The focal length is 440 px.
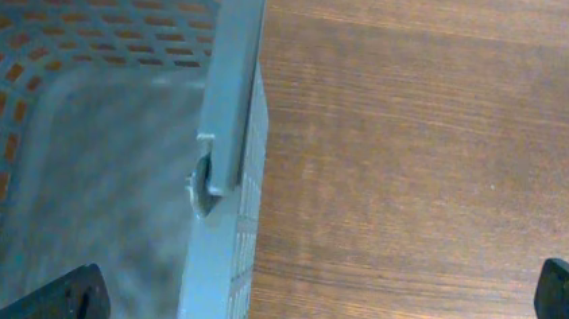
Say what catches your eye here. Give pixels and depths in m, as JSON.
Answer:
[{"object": "table", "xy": [459, 159], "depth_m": 0.420}, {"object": "grey basket", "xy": [53, 92], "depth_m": 0.443}]

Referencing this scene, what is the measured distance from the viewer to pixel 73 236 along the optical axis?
41.6 centimetres

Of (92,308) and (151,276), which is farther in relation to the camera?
(151,276)

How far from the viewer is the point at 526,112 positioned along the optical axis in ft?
1.373

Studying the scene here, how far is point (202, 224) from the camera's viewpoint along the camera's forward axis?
0.533 ft

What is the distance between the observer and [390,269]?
0.410 metres

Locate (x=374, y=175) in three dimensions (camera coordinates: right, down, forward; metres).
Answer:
(0.089, 0.016, 0.429)

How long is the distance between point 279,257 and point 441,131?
0.665 ft

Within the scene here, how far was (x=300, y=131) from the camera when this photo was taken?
0.448 m

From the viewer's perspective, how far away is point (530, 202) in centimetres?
40.2

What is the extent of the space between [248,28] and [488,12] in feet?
1.259

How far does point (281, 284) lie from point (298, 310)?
28 mm

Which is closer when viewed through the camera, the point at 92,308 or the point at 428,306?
the point at 92,308

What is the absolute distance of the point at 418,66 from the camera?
1.455 feet

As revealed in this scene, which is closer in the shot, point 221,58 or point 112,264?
point 221,58

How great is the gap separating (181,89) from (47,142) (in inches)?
5.33

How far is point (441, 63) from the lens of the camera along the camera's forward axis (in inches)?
17.34

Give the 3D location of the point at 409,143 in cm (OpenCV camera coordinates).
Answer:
(12.5, -1.6, 43.0)
